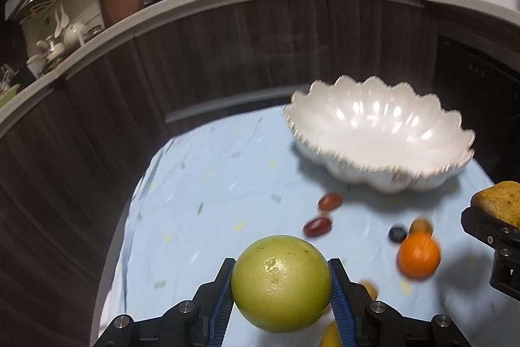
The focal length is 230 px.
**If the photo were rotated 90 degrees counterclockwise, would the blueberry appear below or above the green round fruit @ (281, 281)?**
above

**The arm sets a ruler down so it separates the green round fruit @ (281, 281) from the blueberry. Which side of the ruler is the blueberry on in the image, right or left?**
right

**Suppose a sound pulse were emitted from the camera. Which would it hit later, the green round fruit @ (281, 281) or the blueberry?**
the blueberry

